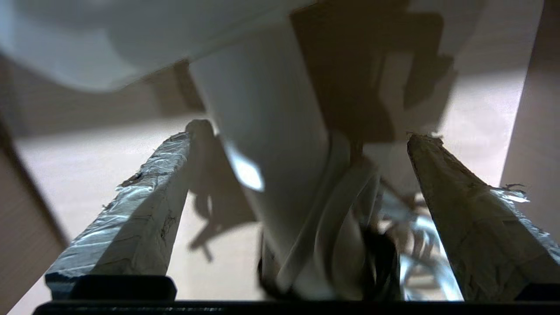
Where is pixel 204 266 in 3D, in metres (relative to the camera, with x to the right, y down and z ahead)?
(-0.049, 0.068, 0.175)

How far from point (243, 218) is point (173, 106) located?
68 millimetres

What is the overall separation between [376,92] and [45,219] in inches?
7.48

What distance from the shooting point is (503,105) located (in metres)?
0.130

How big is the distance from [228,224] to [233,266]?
0.037 metres

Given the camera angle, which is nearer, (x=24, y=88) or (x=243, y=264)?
(x=24, y=88)

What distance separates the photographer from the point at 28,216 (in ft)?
0.485

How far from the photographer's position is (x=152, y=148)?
14.0cm

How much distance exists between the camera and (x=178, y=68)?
0.122 meters

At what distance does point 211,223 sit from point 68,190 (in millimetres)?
78

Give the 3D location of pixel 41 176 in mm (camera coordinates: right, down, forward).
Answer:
(-127, 9, 145)

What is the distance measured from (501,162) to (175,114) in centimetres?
16.3

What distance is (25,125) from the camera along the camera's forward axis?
13.4 centimetres

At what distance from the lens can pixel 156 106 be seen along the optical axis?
0.433 ft

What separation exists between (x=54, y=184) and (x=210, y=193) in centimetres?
8.4

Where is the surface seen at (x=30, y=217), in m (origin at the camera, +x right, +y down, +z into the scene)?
(-0.136, 0.032, 0.149)

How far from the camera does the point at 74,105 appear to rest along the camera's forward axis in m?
0.131

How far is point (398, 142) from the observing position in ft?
0.450

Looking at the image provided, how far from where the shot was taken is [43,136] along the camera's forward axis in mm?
136
